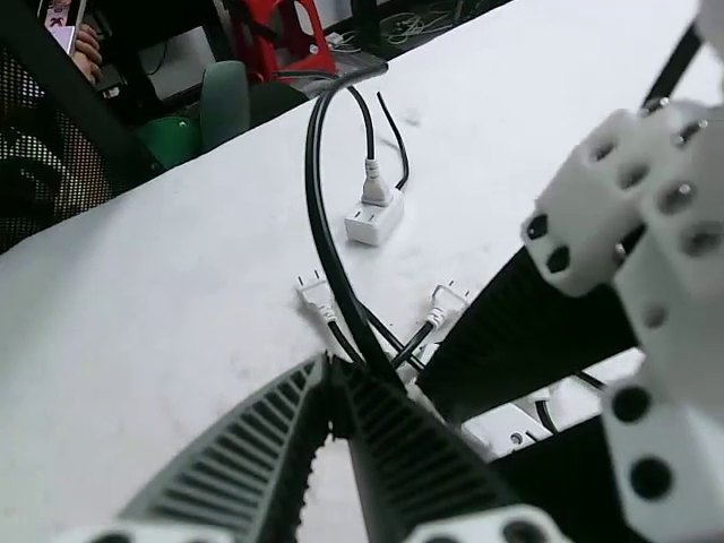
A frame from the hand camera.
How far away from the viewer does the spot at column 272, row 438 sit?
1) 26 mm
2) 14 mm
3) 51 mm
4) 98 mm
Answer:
4
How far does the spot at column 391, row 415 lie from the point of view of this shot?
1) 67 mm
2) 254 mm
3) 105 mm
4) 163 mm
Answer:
3
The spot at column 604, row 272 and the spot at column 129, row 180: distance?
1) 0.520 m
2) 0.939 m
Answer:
1
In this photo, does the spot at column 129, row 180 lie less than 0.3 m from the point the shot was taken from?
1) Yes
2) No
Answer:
2
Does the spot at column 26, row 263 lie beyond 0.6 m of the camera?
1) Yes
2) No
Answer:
2
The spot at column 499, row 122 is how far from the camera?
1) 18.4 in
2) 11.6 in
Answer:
1
